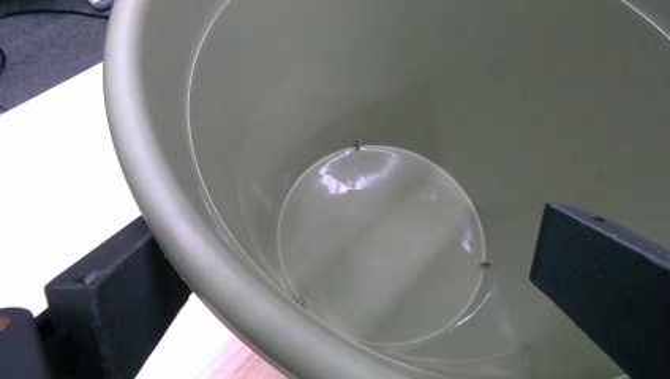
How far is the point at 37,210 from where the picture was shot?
10.75 inches

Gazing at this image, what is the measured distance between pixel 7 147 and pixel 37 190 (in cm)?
5.7

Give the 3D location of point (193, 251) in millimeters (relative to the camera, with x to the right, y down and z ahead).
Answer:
(-26, 11, 62)

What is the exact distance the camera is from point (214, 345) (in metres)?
0.234

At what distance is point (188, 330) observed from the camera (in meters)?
0.238

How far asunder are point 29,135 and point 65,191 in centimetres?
7.5

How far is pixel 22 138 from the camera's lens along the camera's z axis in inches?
11.90

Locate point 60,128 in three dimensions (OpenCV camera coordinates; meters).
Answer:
(-0.249, -0.055, 0.308)

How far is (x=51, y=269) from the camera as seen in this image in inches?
9.97

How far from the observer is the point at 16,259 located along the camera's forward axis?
25.5 centimetres

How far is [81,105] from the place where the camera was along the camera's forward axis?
321 mm

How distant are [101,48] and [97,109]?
1.261 metres

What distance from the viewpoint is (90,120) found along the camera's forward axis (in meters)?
0.313

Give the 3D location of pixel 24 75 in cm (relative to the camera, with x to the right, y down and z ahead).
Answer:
(-110.9, -41.0, 121.7)

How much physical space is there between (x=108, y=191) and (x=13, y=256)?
0.077 meters

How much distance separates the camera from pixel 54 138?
0.996ft

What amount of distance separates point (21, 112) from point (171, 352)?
268mm
